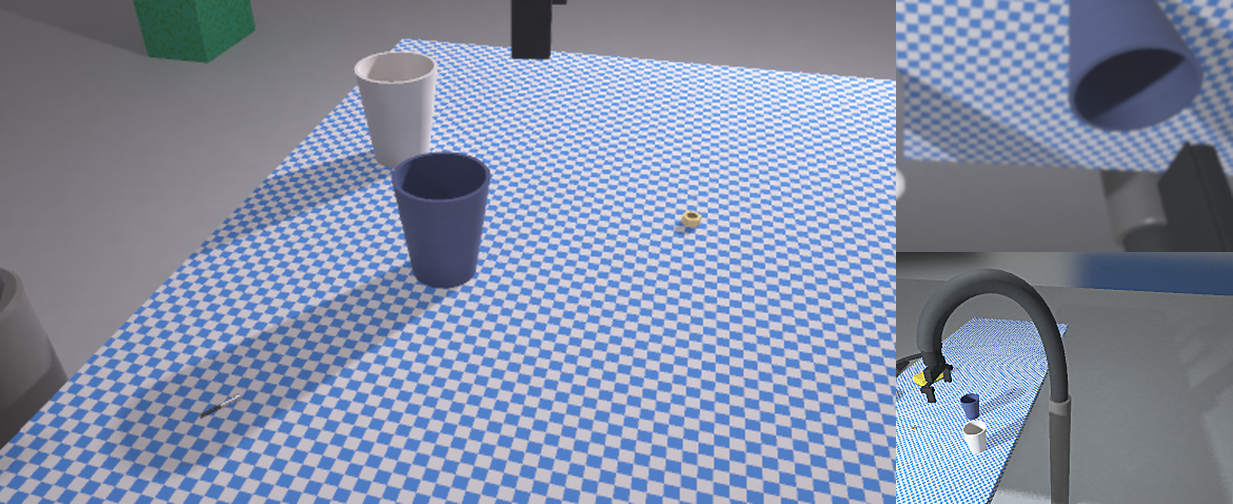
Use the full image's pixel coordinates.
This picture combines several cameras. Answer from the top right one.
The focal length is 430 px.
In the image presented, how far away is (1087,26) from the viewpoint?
22.4cm

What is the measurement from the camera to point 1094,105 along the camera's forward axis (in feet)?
0.82

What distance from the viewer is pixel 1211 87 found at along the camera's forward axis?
35.4 cm

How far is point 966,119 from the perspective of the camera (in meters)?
0.35

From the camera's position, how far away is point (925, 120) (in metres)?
0.34

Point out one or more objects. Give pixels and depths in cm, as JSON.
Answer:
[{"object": "cup", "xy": [1128, 76], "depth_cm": 26.7}]
